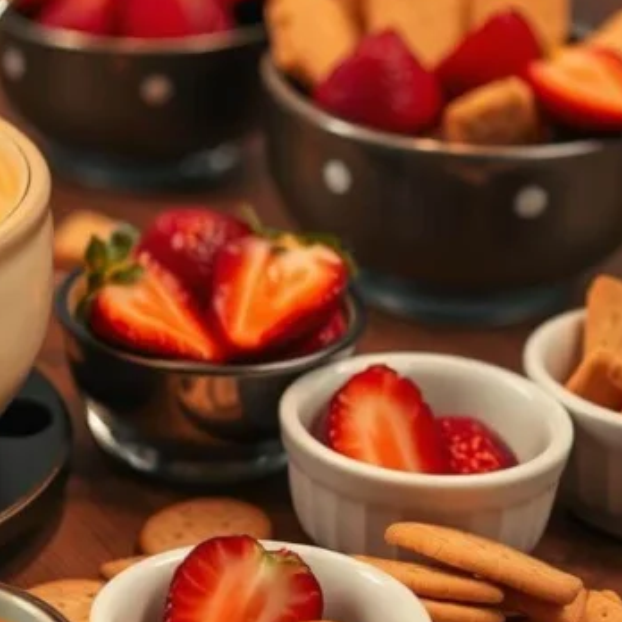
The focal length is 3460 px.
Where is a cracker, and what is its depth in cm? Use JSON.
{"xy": [485, 560], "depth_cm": 99.2}
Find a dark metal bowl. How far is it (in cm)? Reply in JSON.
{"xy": [465, 206], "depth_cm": 120.3}
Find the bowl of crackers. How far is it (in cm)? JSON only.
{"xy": [465, 118], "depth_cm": 120.2}
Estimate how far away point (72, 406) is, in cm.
116.1
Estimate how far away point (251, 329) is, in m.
1.101
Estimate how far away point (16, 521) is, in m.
1.065
